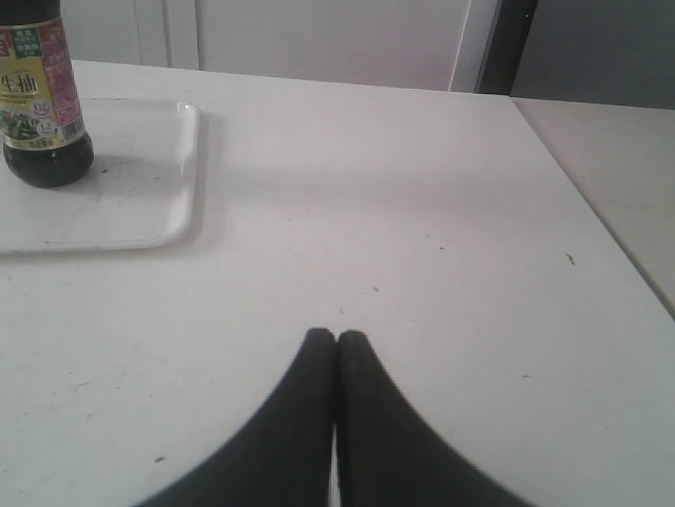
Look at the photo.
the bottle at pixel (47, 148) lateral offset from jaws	22.9 cm left
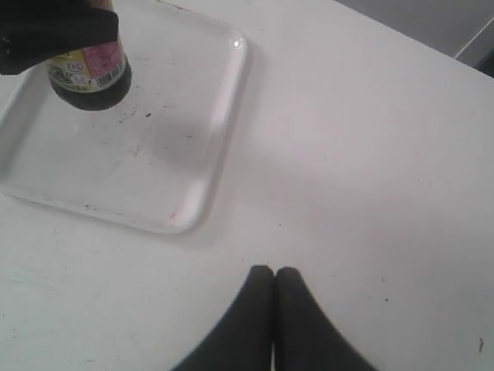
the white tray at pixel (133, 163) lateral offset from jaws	13.4 cm left
